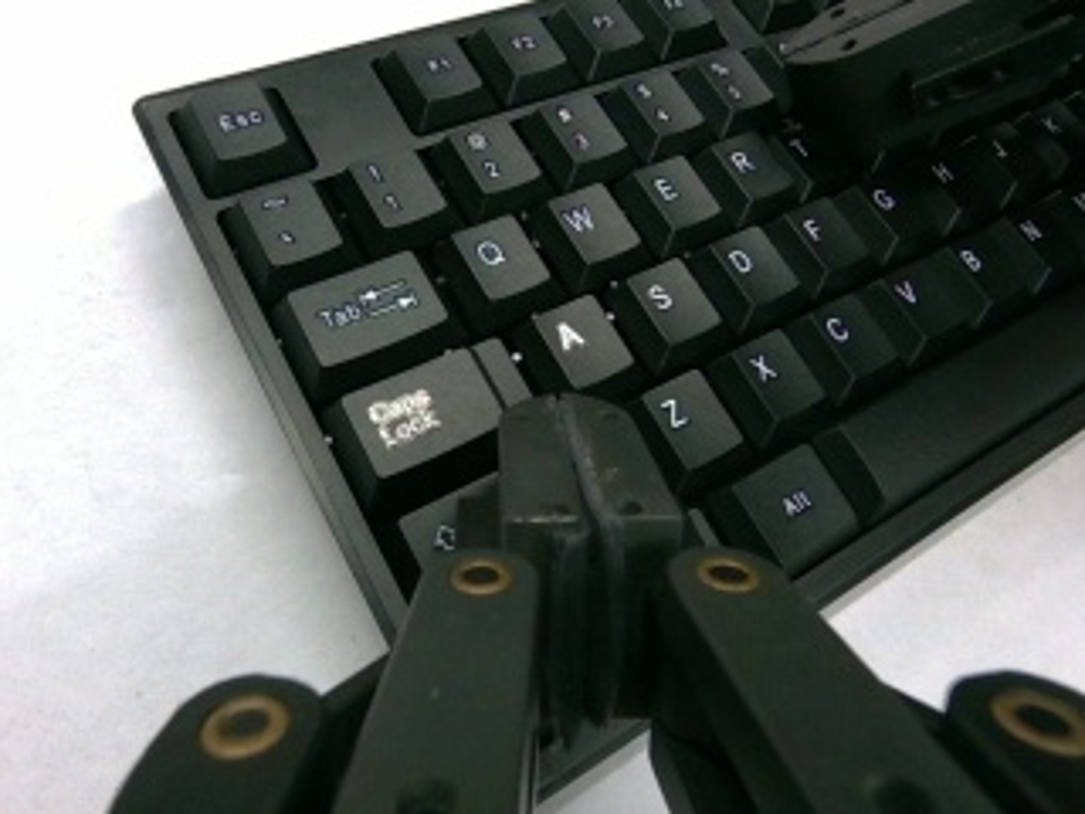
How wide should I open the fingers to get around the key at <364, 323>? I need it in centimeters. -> 1.7 centimeters
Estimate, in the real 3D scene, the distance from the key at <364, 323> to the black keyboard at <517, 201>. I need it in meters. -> 0.038 meters
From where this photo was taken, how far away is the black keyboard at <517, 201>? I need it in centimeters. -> 13.1 centimeters
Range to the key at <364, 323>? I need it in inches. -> 4.5 inches
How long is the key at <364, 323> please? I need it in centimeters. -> 2.5 centimeters
